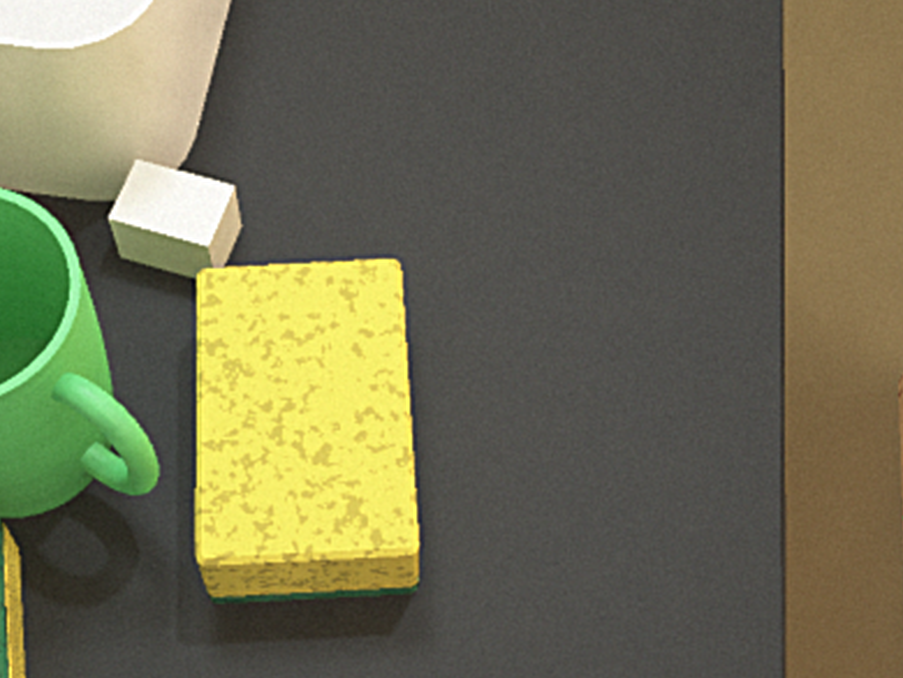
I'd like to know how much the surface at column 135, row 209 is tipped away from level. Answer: 0°
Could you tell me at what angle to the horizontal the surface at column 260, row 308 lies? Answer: 0°
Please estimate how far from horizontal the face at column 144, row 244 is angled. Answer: 90°
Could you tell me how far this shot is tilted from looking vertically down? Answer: 28°
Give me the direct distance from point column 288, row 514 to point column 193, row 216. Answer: 12.6 cm
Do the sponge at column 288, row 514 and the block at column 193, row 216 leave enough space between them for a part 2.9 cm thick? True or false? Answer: false
